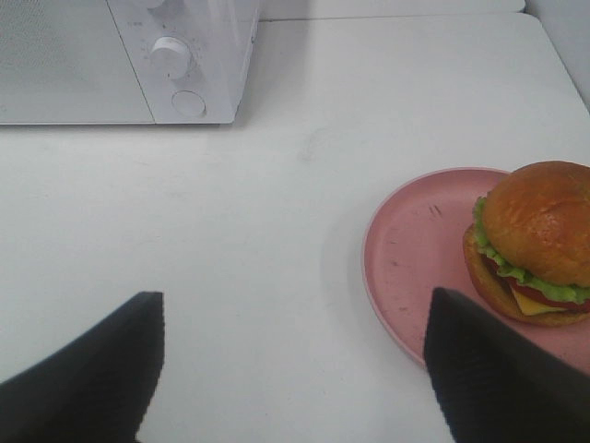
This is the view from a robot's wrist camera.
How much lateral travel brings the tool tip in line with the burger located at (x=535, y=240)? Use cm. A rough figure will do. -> right 17
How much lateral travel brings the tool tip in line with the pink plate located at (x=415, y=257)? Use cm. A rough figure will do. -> right 11
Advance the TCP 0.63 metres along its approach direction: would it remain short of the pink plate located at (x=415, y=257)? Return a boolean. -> False
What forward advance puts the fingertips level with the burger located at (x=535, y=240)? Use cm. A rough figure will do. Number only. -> 18
